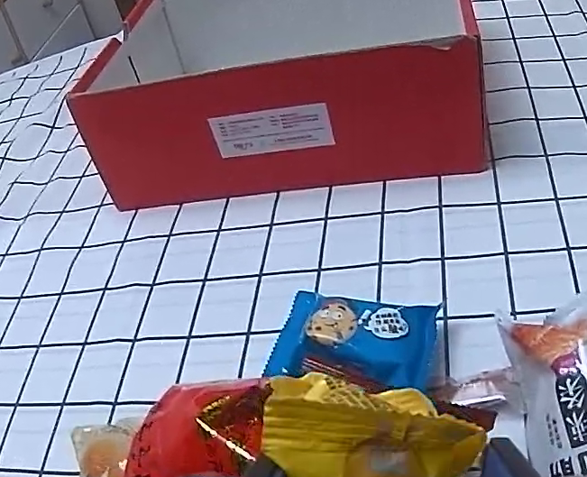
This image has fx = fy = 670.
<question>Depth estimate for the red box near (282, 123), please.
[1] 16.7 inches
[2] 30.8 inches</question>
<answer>[1]</answer>
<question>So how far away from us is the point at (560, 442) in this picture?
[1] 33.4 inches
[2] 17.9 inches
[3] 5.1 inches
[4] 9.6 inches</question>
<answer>[4]</answer>
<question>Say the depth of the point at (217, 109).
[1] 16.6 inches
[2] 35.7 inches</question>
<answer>[1]</answer>
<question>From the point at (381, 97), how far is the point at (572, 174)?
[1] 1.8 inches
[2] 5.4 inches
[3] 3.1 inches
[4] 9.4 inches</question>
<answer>[2]</answer>
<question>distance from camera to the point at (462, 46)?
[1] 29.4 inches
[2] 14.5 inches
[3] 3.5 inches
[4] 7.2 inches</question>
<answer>[2]</answer>
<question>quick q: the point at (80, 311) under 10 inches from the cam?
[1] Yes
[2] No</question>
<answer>[2]</answer>
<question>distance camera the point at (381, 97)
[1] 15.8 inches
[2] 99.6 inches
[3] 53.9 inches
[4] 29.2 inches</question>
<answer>[1]</answer>
